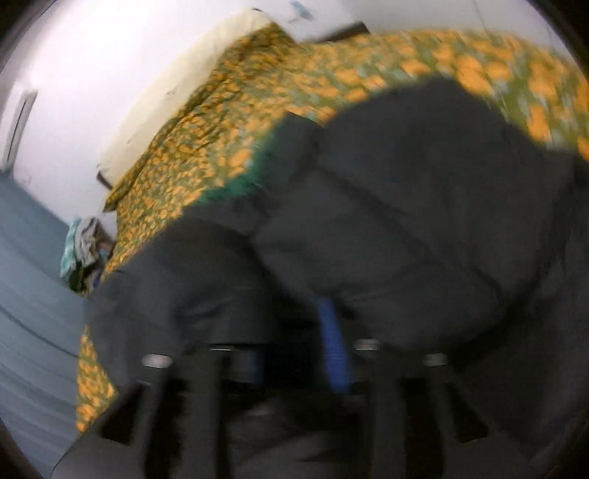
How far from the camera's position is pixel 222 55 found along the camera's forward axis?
3.034 feet

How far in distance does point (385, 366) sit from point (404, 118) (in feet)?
0.59

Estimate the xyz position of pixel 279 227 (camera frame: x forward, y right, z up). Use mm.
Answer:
(179, -10, 14)

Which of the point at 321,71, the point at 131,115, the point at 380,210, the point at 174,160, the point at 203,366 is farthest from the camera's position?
the point at 131,115

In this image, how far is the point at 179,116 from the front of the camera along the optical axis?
1007mm

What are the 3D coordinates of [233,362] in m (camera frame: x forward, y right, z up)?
(0.075, -0.022, -0.044)

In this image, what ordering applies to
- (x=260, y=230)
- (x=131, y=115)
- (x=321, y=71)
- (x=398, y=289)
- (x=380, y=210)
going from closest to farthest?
(x=398, y=289) → (x=380, y=210) → (x=260, y=230) → (x=321, y=71) → (x=131, y=115)

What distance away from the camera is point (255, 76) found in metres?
0.82

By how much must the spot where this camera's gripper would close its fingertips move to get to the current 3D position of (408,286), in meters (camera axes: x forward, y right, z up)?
(-0.026, 0.060, 0.013)

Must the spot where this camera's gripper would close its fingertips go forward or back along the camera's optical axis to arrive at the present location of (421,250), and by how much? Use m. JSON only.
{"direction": "back", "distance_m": 0.022}

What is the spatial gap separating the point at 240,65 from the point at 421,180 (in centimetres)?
128.2

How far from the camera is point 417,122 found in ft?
0.47

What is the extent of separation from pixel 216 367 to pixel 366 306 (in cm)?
8.3

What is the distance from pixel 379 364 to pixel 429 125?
16.6 centimetres

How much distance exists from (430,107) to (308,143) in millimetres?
123

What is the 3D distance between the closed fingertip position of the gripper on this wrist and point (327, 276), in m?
0.03

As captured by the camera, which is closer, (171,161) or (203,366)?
(203,366)

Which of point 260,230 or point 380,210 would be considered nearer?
point 380,210

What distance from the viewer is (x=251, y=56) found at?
91.0cm

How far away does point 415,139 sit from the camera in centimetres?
13.9

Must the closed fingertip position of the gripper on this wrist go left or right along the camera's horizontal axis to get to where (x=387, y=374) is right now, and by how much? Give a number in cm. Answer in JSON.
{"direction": "right", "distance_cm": 3.2}

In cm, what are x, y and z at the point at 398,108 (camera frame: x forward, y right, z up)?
(15.8, 9.3, 11.9)

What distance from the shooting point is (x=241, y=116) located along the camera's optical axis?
0.58 m

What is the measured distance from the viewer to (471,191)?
0.10 m

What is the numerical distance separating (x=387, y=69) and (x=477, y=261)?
31.8 centimetres

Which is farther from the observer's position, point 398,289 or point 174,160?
point 174,160

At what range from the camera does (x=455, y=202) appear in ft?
0.34
